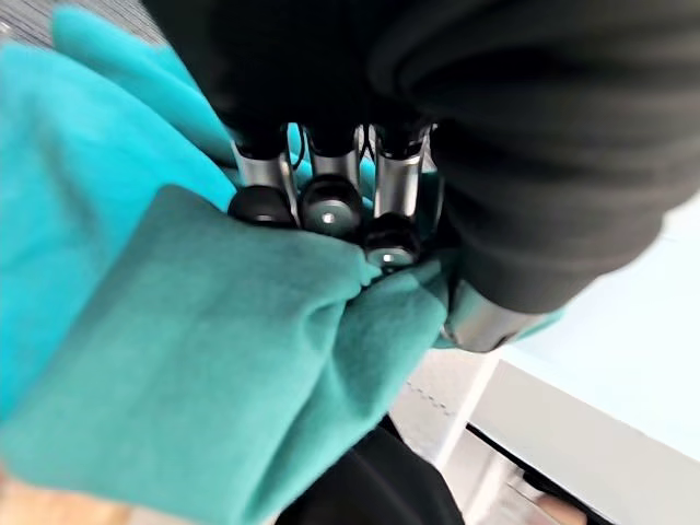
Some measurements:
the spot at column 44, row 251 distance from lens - 0.131 m
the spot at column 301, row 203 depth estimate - 0.103 m
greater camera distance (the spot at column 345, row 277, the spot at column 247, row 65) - the spot at column 345, row 277
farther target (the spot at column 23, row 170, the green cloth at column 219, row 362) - the spot at column 23, row 170
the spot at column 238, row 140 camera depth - 0.095 m
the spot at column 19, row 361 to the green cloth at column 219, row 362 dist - 0.083 m
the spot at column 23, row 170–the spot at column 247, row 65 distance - 0.151 m
